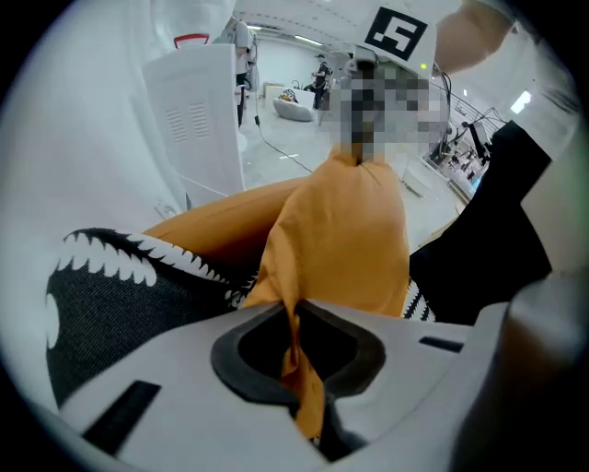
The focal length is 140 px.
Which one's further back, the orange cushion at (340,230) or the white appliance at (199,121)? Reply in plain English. The white appliance is further away.
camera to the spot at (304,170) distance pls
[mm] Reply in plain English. It's roughly 1416 millimetres from the lens.
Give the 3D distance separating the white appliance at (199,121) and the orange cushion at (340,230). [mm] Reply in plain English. 579 millimetres or so.
